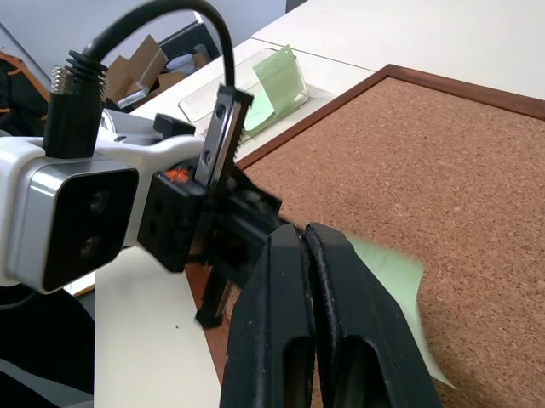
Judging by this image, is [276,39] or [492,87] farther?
[276,39]

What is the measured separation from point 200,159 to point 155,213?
0.03 meters

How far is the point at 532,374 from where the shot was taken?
0.14m

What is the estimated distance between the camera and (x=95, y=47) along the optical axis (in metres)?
0.10

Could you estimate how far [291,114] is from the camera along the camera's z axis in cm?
41.4

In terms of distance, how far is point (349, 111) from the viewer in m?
0.34

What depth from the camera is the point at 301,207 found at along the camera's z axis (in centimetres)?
26.9

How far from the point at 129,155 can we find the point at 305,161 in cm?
20.4

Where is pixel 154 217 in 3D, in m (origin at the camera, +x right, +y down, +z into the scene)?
(-0.046, 0.005, 0.137)

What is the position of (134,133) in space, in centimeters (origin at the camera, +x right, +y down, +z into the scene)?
(-7.4, -3.9, 18.4)

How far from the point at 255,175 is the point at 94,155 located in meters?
0.22

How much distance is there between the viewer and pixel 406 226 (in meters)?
0.21

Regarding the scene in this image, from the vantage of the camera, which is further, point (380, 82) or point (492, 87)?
point (380, 82)

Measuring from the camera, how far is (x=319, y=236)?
0.08m

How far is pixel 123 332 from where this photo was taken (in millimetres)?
269

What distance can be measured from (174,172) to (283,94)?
0.29 m

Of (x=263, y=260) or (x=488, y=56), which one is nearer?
(x=263, y=260)
